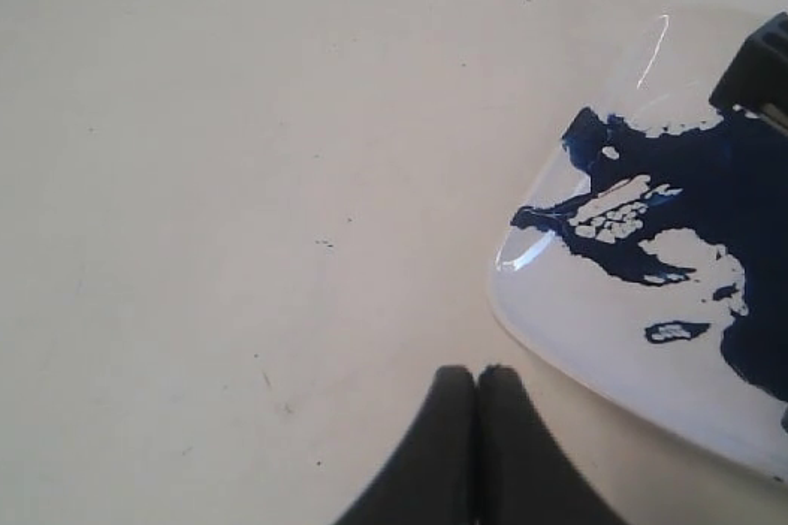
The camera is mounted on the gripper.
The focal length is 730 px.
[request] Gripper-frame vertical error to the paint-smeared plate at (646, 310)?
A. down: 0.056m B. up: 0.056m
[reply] A. down: 0.056m
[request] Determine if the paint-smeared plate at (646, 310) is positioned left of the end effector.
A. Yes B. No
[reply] B. No
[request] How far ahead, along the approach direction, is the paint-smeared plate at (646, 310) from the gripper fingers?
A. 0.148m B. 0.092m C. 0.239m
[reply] A. 0.148m
